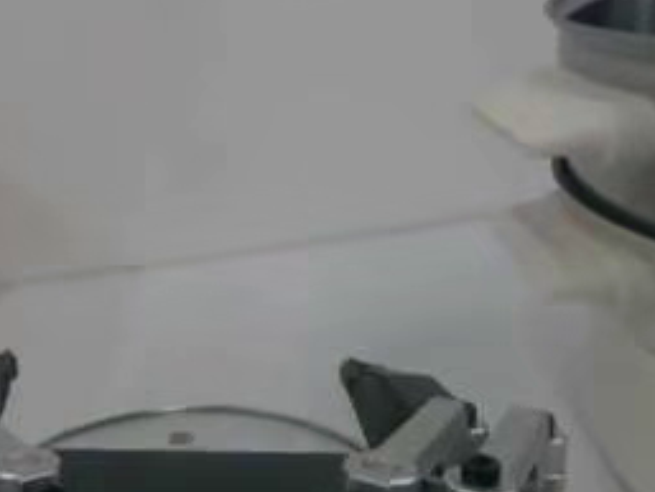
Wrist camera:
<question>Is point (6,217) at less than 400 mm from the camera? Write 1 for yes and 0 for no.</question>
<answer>0</answer>
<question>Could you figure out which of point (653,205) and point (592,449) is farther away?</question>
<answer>Point (592,449) is more distant.</answer>
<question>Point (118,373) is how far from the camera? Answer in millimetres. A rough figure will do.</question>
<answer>The camera is 581 mm from point (118,373).</answer>
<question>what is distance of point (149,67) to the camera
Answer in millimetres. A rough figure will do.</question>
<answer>Point (149,67) sits about 664 mm away.</answer>
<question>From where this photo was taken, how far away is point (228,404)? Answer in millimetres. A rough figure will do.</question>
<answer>It's about 536 mm away.</answer>
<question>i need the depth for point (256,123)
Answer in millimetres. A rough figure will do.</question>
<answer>Maybe 695 mm.</answer>
